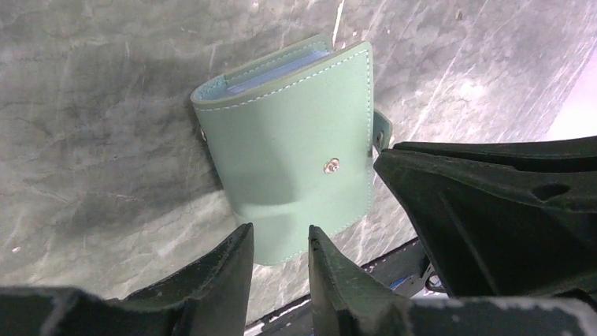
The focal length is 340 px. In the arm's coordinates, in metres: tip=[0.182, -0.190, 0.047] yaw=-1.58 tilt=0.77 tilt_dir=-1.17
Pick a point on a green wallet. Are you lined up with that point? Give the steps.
Green wallet: pixel (294, 126)
Spot straight below the gripper: (254, 210)
Offset right in the image ≈ 0.016 m
Offset up in the image ≈ 0.041 m
Image right, in the arm's axes = (cos(yaw), sin(yaw)) = (cos(-1.58), sin(-1.58)) = (-0.009, -1.000)
Image up, in the arm's axes = (-sin(yaw), cos(yaw)) = (1.000, -0.009)
Move = offset right · image right + offset up · image up = 0.016 · (-0.009, -1.000) + 0.041 · (1.000, -0.009) = (0.041, -0.016) m
Goal = tip + move = (0.182, -0.190) + (0.041, -0.016) = (0.223, -0.206) m
Length of the move = √(0.041² + (-0.016)²) = 0.044 m
Lined up (within 0.02 m)? 0.044 ≥ 0.02, so no
